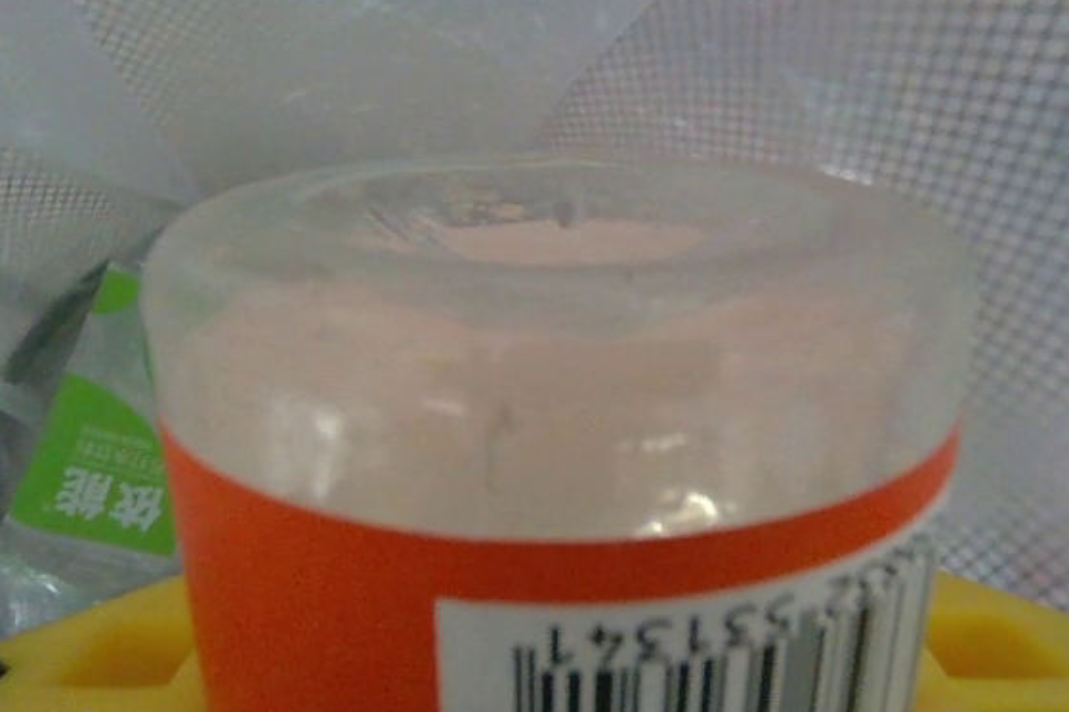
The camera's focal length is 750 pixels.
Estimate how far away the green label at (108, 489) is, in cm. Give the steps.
Physical span ~ 3.4 cm
Edges: (88, 539), (138, 415)
Span in pixels = sqrt((138 - 88)**2 + (539 - 415)**2) = 134 px
Distance = focal length * physical span / span in pixels = 750 * 3.4 / 134 = 19.0 cm
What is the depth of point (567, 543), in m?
0.05
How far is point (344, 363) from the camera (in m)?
0.05
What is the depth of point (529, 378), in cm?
4.7
